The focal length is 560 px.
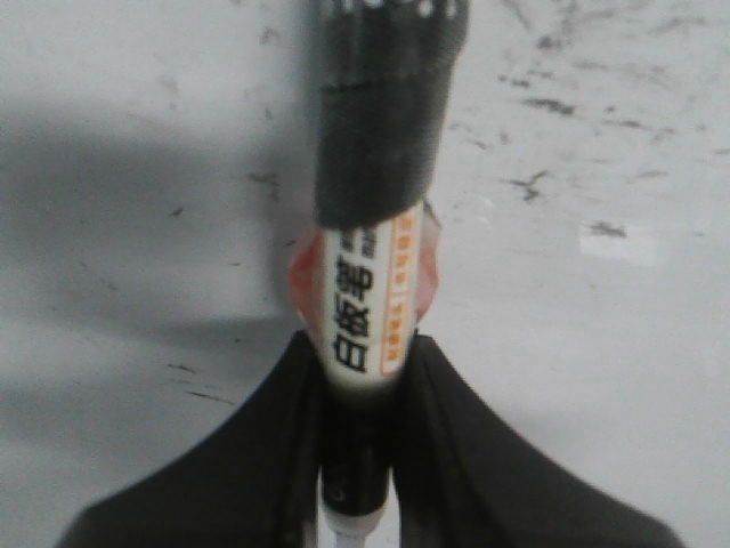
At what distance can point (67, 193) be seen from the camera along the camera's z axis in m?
0.119

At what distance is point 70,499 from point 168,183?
0.605 ft

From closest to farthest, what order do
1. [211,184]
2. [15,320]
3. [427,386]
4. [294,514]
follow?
[294,514] < [427,386] < [211,184] < [15,320]

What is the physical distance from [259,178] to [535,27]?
0.057 m

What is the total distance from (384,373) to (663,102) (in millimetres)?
68

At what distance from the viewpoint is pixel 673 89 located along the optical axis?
97mm

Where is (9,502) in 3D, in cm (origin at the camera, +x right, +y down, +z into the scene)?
(-15.6, 11.1, 24.6)

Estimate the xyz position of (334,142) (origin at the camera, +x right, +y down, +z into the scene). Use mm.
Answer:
(-4, -15, 78)

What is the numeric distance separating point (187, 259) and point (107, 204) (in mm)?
20

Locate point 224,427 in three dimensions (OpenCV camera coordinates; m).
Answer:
(-0.019, 0.024, 0.076)

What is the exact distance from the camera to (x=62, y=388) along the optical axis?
6.76 inches

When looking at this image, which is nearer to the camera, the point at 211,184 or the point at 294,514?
the point at 294,514

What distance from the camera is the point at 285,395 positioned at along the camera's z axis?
0.086m

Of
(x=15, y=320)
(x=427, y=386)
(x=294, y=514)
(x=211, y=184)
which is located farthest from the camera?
(x=15, y=320)

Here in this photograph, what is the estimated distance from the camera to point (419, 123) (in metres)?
0.076

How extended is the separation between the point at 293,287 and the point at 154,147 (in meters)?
0.039

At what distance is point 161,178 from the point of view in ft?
0.373

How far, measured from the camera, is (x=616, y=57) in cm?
9.5

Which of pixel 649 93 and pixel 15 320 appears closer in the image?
pixel 649 93

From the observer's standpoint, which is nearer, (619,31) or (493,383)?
(619,31)

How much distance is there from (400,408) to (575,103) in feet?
0.207

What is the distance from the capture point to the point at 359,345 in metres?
0.091

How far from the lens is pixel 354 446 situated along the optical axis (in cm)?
10.5
